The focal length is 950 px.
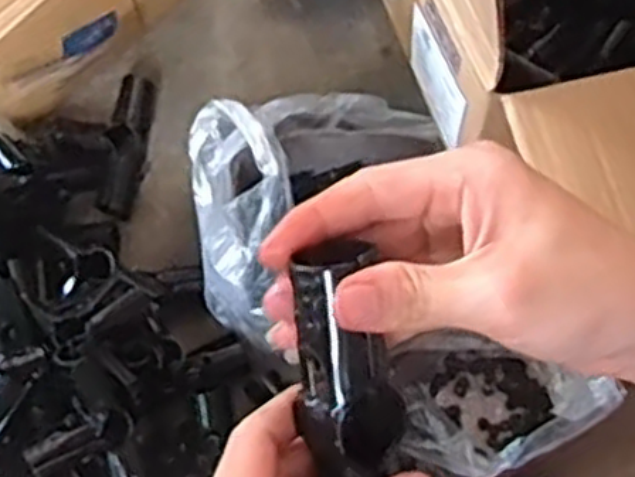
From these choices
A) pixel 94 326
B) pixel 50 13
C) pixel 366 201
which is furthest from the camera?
pixel 50 13

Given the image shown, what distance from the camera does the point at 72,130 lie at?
90.5 cm

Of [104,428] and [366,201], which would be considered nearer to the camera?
[366,201]

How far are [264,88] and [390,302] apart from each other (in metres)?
0.64

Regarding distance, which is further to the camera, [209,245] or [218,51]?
[218,51]

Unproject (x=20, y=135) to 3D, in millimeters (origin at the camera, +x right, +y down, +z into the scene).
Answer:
(-274, -95, 904)

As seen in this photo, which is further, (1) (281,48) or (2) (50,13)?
(1) (281,48)

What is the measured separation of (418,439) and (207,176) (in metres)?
0.27

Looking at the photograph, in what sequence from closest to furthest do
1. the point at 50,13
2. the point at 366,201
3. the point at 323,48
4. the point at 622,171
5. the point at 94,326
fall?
the point at 366,201, the point at 622,171, the point at 94,326, the point at 50,13, the point at 323,48

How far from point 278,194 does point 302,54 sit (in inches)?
9.92

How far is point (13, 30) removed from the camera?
0.83 meters

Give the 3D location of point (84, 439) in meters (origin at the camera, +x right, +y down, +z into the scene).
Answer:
(-0.164, 0.142, 0.670)

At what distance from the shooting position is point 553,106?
0.65m

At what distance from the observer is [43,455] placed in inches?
26.07

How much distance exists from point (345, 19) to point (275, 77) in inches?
3.59

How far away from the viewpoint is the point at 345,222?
349mm

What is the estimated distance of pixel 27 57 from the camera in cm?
84.5

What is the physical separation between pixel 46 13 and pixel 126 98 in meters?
0.11

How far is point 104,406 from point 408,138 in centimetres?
34.1

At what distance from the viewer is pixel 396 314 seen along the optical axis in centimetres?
32.7

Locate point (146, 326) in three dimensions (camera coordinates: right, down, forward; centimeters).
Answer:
(-13.6, 7.0, 76.2)

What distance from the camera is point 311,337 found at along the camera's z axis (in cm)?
34.6

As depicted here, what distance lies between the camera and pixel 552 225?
0.33 m
